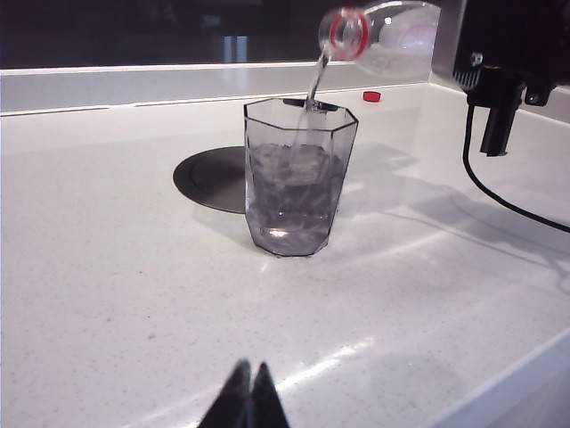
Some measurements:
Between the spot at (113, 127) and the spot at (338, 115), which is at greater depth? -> The spot at (113, 127).
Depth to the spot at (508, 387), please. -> ~8.9 inches.
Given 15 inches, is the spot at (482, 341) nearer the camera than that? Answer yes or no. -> Yes.
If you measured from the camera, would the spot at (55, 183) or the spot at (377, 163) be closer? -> The spot at (55, 183).
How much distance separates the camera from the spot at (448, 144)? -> ~22.3 inches.
